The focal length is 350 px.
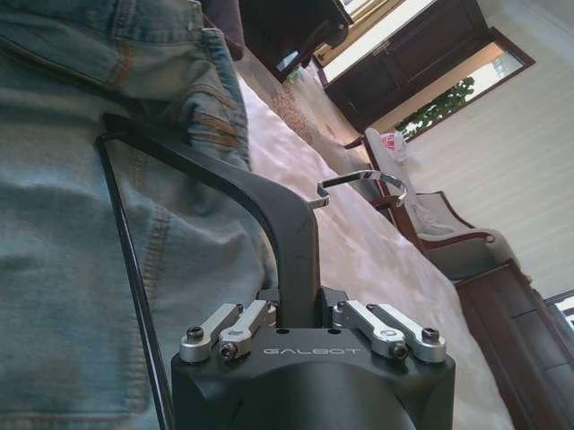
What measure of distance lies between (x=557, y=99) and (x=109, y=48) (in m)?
4.277

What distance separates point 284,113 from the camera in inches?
116.18

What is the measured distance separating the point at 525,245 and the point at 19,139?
3.598 m

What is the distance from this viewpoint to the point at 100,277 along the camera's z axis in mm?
276

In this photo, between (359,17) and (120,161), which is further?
(359,17)

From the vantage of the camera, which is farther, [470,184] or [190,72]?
[470,184]

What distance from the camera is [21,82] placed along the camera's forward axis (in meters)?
0.300

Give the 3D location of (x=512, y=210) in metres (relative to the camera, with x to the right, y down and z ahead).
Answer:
(2.111, -0.052, 3.209)

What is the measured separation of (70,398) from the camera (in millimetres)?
226

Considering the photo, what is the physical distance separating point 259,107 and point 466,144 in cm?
377.7

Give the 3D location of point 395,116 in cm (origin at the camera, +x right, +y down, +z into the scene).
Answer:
(161.9, -146.3, 507.9)

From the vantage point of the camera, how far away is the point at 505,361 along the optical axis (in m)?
2.360

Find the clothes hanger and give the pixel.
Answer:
(223, 193)

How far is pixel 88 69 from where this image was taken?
13.13 inches

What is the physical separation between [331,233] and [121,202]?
1.451ft

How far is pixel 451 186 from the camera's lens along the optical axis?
12.203 feet

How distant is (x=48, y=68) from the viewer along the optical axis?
322 mm

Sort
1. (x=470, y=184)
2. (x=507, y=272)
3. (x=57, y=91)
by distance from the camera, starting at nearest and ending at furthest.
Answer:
(x=57, y=91) < (x=507, y=272) < (x=470, y=184)
